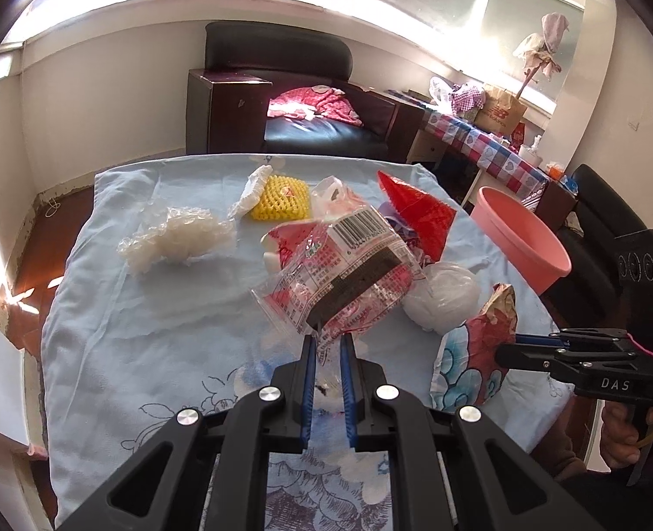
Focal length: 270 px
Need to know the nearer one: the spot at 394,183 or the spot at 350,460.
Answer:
the spot at 350,460
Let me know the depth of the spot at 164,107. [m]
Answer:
0.996 meters
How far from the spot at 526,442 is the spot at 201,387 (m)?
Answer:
0.259 meters
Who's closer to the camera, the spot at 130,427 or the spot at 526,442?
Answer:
the spot at 130,427
